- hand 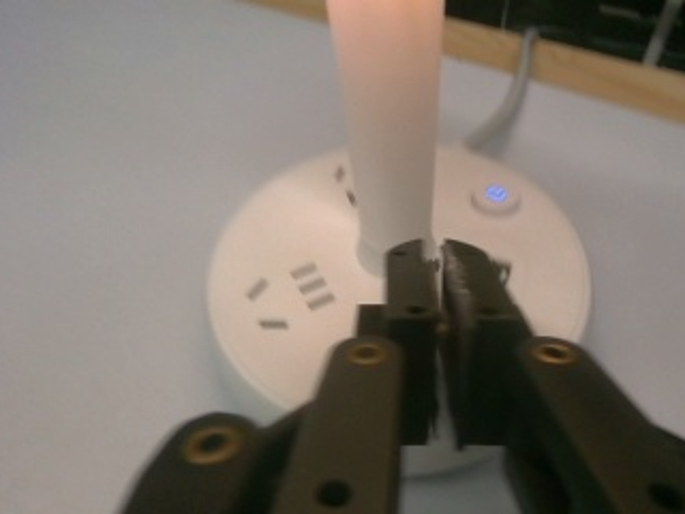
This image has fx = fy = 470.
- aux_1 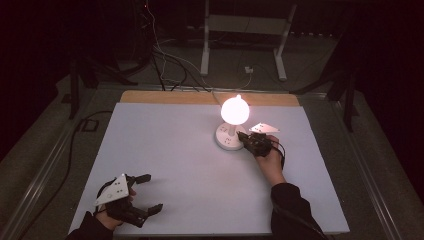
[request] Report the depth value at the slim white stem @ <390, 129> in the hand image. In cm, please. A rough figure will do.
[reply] Its depth is about 9cm.
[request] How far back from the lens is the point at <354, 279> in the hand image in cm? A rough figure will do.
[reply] It's roughly 14cm from the lens.
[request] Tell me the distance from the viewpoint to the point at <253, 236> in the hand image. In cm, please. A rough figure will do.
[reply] The point at <253, 236> in the hand image sits about 15cm away.
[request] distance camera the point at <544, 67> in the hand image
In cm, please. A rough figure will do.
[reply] The point at <544, 67> in the hand image sits about 31cm away.
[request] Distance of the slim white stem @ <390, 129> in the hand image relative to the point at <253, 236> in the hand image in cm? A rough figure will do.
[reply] About 8cm.
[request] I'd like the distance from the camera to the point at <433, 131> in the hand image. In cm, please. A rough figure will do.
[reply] Approximately 10cm.
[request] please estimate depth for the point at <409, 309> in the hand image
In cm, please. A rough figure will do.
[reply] It's roughly 8cm from the lens.
